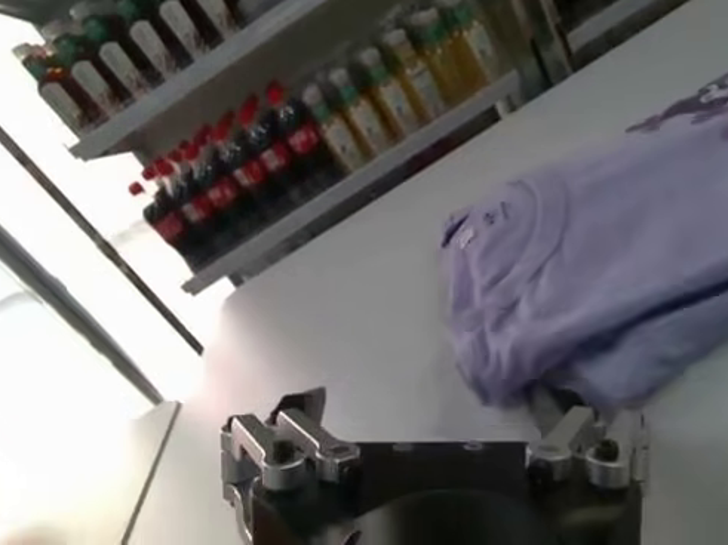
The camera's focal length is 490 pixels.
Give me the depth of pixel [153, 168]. 1.17 m
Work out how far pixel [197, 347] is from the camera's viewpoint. 1.14 m
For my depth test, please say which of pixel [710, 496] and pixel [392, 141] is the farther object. Pixel [392, 141]
